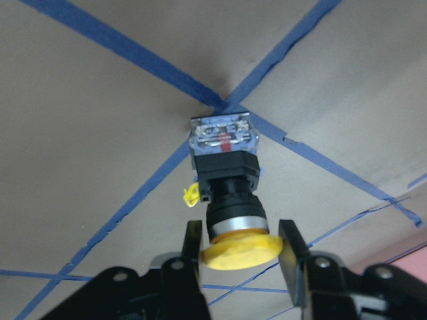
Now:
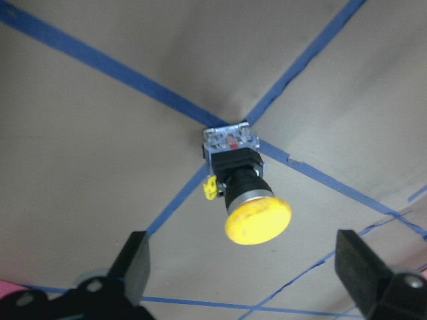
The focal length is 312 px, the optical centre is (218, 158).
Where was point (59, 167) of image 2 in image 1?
[4, 139]
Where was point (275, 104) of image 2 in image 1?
[275, 72]
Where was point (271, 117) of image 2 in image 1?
[268, 87]
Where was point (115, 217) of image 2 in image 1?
[80, 197]
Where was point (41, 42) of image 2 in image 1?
out of view
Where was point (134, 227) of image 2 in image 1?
[104, 209]
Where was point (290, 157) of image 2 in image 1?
[287, 136]
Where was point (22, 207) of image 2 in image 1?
out of view
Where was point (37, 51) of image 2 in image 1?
out of view
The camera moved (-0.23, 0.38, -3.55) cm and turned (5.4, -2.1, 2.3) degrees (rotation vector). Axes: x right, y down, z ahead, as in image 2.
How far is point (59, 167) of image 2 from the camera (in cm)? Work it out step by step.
In image 1: (4, 139)
Lens distortion: small
Corrected for the turn = (4, 139) rotated by (-5.4, 2.1, -2.3) degrees = (20, 177)
Parallax in x = 20 - 59 = -39 px
Pixels from centre = 20 - 218 = -198 px
Depth = (focal length · move right - pixels from centre · move ahead) / parallax = (312 · (-0.23) - (-198) · (-3.55)) / (-39) = (-71.76 - 702.9) / (-39) = -774.66 / (-39) = 19.9 cm
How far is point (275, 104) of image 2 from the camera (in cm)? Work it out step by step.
In image 1: (275, 72)
Lens distortion: small
Corrected for the turn = (275, 72) rotated by (-5.4, 2.1, -2.3) degrees = (283, 100)
Parallax in x = 283 - 275 = 8 px, too small to triangulate
Depth ≈ 20.8 cm
